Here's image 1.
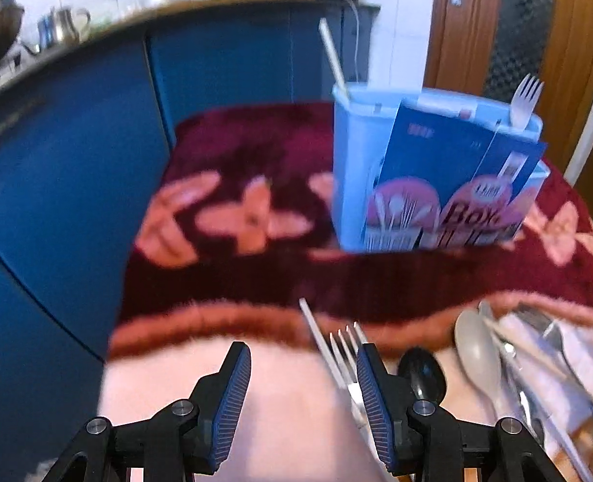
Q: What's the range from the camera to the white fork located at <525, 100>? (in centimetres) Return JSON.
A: {"result_cm": 19.2}
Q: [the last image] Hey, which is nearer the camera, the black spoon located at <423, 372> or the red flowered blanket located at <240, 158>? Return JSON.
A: {"result": "black spoon"}
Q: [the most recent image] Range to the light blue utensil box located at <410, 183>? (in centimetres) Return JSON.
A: {"result_cm": 18.0}
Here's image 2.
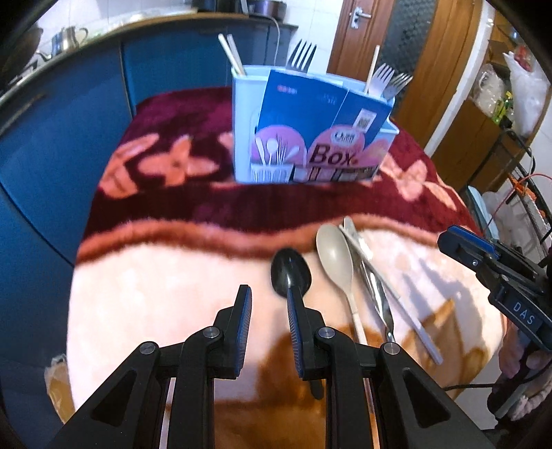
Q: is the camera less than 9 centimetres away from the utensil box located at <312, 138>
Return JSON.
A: {"result": false}
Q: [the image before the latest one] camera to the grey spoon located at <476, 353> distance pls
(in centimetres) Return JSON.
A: {"result_cm": 15.4}
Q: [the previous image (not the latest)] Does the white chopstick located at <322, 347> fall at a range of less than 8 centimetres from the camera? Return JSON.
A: {"result": false}
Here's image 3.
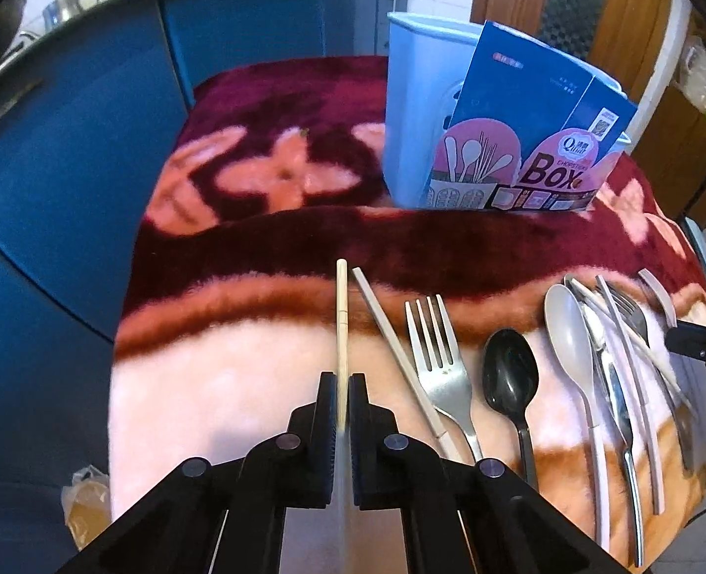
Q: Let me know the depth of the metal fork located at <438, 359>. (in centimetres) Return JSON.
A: {"result_cm": 13.2}
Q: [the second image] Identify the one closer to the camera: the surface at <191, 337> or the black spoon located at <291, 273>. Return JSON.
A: {"result": "surface at <191, 337>"}
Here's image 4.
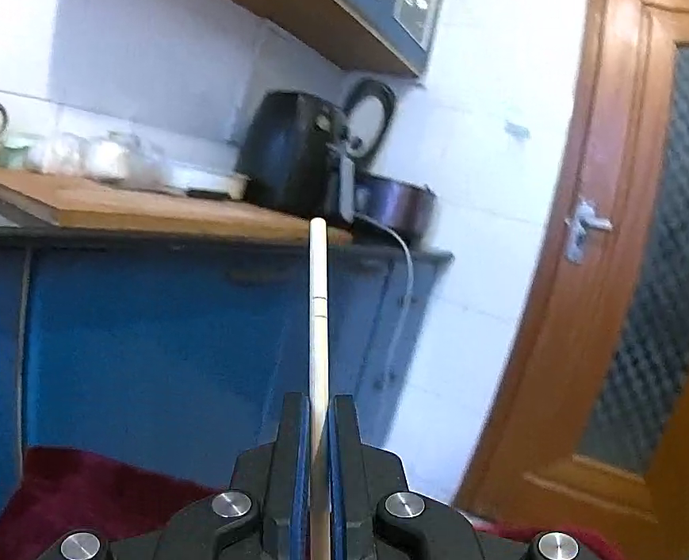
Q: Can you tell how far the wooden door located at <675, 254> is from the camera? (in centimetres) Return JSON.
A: {"result_cm": 114.6}
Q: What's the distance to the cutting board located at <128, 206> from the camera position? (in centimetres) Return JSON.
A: {"result_cm": 50.6}
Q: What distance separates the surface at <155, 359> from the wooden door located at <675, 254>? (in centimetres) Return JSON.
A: {"result_cm": 130.8}
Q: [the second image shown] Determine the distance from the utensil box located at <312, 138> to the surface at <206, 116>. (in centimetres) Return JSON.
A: {"result_cm": 21.1}
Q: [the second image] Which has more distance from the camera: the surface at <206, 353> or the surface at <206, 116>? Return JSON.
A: {"result": "surface at <206, 116>"}
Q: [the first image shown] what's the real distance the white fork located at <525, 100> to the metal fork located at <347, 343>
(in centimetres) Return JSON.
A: {"result_cm": 26.3}
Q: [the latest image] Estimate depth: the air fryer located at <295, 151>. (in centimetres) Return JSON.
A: {"result_cm": 103.9}
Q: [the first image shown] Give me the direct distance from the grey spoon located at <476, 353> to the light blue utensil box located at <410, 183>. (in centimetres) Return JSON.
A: {"result_cm": 11.7}
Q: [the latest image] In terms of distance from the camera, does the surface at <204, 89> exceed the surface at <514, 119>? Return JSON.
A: {"result": false}
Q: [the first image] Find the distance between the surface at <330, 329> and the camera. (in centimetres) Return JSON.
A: {"result_cm": 18.0}
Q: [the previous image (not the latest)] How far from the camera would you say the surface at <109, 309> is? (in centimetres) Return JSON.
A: {"result_cm": 41.3}
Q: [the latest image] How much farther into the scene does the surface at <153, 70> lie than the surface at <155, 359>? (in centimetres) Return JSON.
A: {"result_cm": 39.2}
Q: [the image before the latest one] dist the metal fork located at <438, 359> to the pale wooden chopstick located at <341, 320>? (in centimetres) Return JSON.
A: {"result_cm": 4.8}
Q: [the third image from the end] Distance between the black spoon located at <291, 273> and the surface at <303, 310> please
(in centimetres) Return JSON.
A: {"result_cm": 6.0}
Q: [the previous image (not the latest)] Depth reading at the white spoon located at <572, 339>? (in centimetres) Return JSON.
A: {"result_cm": 13.0}
